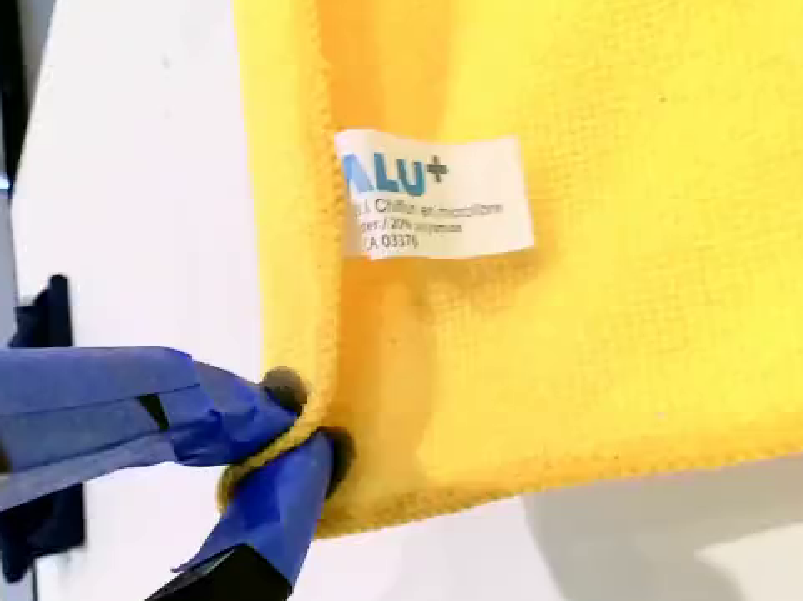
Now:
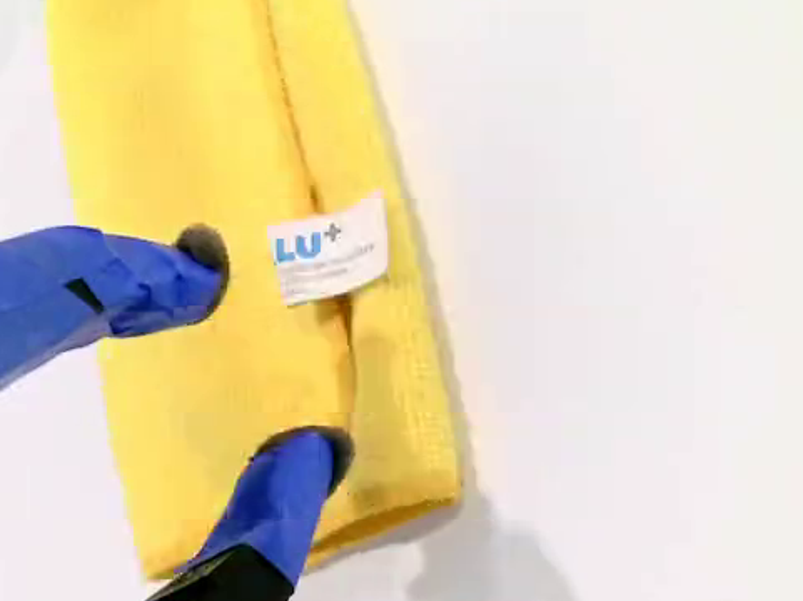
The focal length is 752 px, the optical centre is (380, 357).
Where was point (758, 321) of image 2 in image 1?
out of view
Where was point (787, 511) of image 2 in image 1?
out of view
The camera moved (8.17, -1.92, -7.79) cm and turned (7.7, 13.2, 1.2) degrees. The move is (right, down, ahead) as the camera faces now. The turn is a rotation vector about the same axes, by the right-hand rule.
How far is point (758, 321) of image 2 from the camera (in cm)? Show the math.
Match in image 1: out of view, so can't triangulate
Depth by eye ≈ 15.9 cm
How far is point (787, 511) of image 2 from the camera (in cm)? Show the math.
Match in image 1: out of view, so can't triangulate
Depth by eye ≈ 15.5 cm
